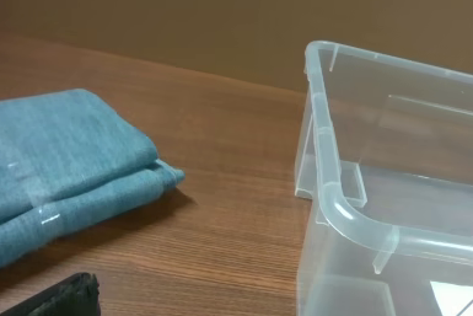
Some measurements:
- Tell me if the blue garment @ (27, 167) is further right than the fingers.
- no
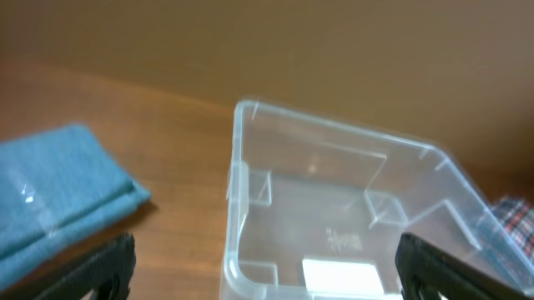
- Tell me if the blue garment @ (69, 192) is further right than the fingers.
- no
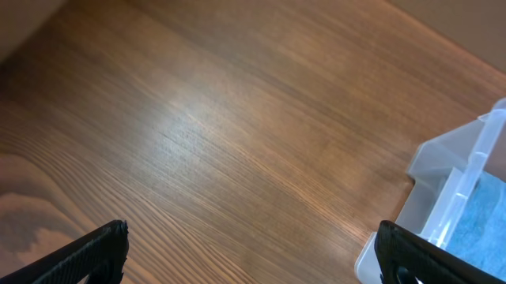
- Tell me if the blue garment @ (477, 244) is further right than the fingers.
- yes
